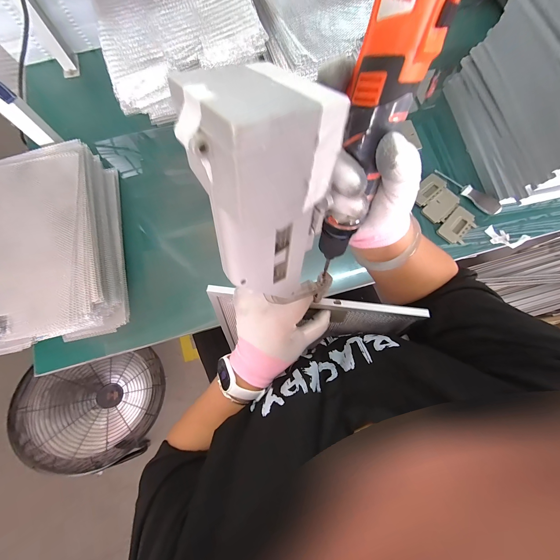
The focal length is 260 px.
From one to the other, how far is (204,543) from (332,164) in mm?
278

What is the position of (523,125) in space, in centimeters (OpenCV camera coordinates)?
(45.6, -28.8, 47.9)

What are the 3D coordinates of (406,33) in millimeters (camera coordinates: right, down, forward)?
(60, -117, 122)

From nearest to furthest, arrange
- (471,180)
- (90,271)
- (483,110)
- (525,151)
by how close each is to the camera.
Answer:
1. (90,271)
2. (525,151)
3. (483,110)
4. (471,180)

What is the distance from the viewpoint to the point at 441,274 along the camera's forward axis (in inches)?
13.24

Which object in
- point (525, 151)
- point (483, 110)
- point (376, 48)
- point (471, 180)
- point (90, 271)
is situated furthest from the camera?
point (471, 180)

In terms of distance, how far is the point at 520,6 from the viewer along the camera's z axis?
431mm

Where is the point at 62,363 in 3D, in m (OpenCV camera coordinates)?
(-0.422, 0.161, 0.496)

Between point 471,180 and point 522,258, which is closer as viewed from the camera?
point 471,180

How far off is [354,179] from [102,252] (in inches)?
19.12

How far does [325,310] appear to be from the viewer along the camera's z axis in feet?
1.077

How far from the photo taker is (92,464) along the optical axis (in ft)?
2.714

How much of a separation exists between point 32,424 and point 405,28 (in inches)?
45.24

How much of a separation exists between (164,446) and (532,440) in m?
0.399

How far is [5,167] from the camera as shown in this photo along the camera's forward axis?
0.468 metres

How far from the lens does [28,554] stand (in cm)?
127.1

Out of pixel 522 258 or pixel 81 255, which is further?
pixel 522 258

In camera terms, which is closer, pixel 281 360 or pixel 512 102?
pixel 281 360

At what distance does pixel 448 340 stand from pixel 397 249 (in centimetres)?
11.1

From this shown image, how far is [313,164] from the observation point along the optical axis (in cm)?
11.8

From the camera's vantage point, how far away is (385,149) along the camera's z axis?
0.478 feet

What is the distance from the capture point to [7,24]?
1.847 feet

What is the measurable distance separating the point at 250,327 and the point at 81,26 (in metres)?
0.869
